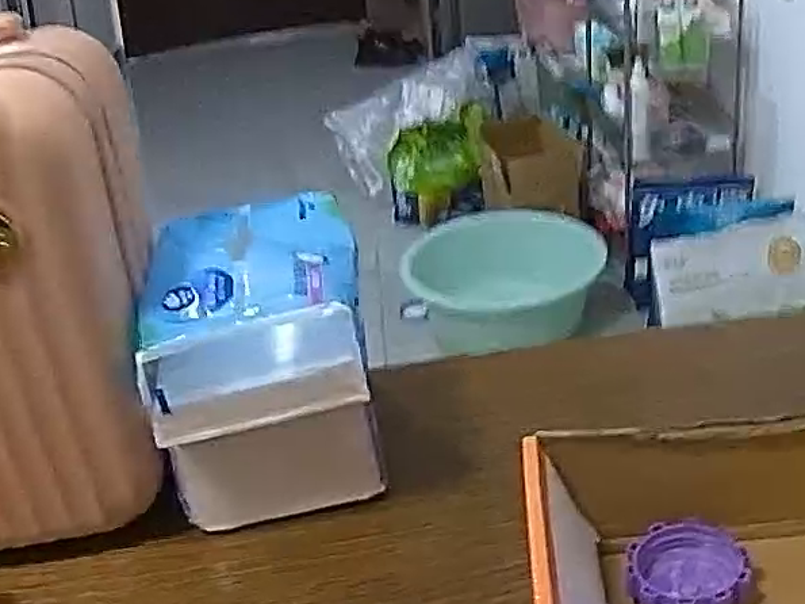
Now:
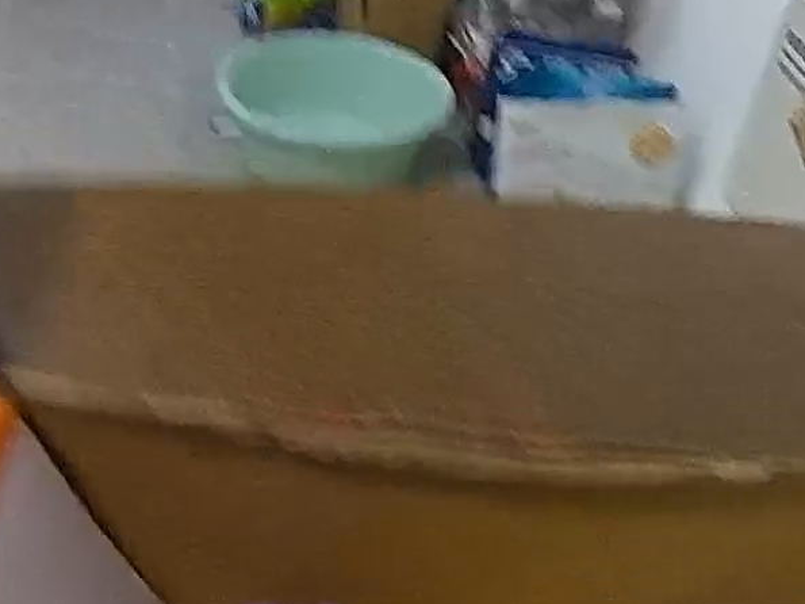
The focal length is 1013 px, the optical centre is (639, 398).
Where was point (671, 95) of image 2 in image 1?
[791, 208]
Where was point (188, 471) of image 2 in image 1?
[616, 459]
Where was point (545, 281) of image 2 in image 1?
[742, 363]
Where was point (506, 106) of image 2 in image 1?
[655, 246]
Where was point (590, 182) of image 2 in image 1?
[739, 296]
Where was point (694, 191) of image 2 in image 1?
out of view
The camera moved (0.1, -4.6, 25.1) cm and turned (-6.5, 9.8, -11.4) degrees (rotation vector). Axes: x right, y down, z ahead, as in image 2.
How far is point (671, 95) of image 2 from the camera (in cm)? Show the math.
Match in image 1: (791, 208)
Lens distortion: too large to triangulate
Estimated depth: about 159.4 cm
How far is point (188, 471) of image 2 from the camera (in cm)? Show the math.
Match in image 1: (616, 459)
Lens distortion: too large to triangulate
Estimated depth: about 17.6 cm
